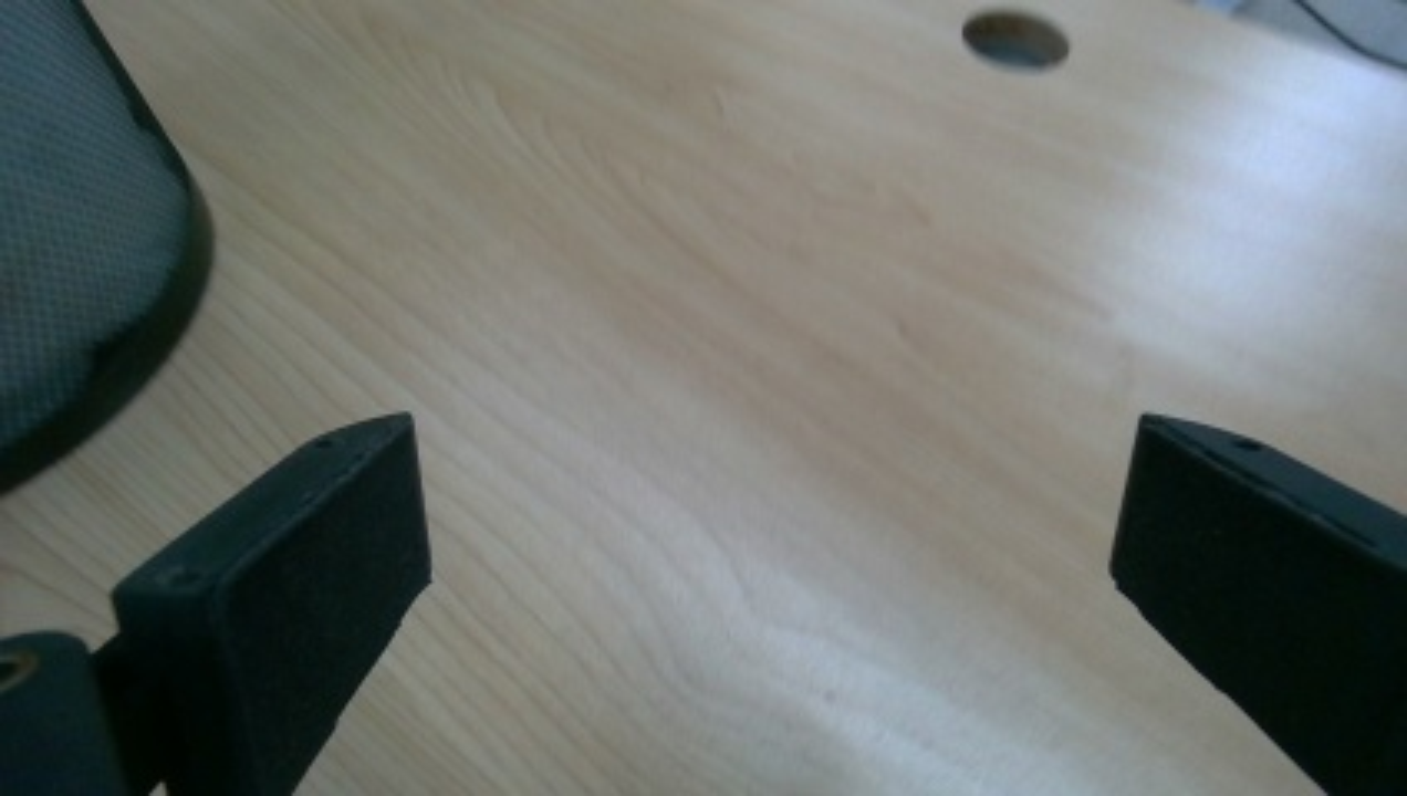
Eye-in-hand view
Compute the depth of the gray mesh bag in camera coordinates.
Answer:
8.7 inches
